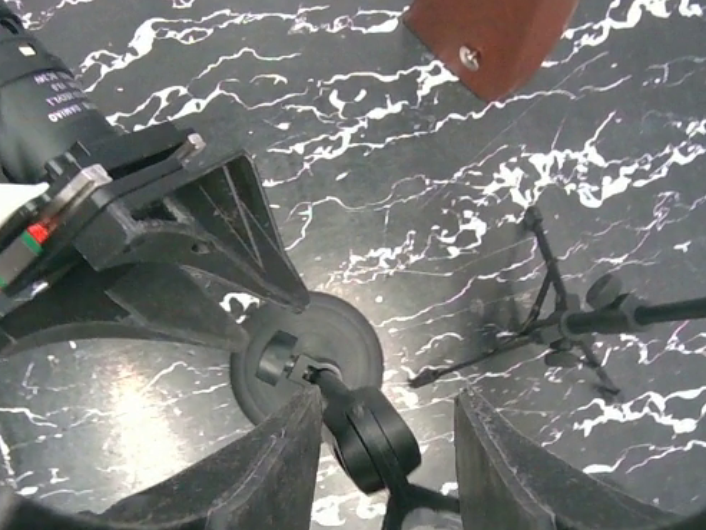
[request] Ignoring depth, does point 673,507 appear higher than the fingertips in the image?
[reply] no
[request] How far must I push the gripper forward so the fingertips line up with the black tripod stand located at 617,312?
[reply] 12.8 centimetres
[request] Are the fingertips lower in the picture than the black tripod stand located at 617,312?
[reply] yes
